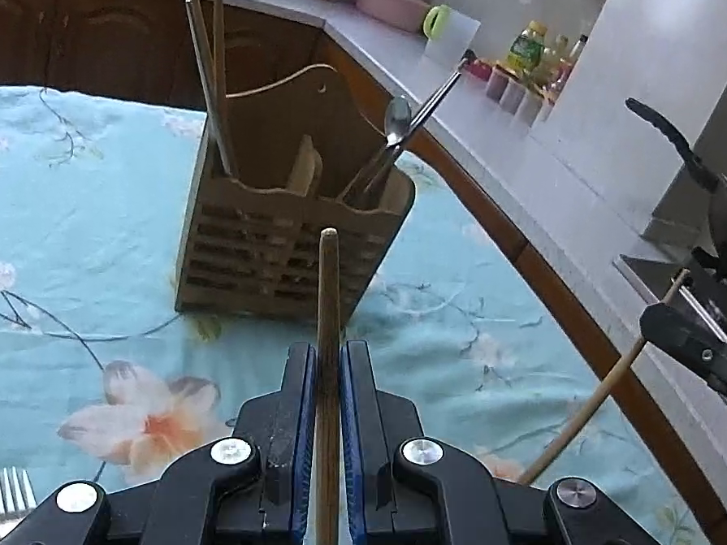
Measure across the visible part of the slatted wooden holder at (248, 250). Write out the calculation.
True size ≈ 19.1 cm
Opposite edges: (289, 319), (308, 67)
Apparent size = √((308 − 289)² + (319 − 67)²) = 253 px
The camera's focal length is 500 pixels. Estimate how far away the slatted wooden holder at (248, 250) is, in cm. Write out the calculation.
Depth = focal length × true size ÷ apparent size = 500 × 19.1 ÷ 253 = 37.7 cm
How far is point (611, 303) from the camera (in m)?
0.510
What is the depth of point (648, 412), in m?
0.430
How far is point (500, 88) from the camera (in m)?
1.156
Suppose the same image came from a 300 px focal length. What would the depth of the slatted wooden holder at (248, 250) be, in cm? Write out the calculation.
Depth = focal length × true size ÷ apparent size = 300 × 19.1 ÷ 253 = 22.6 cm
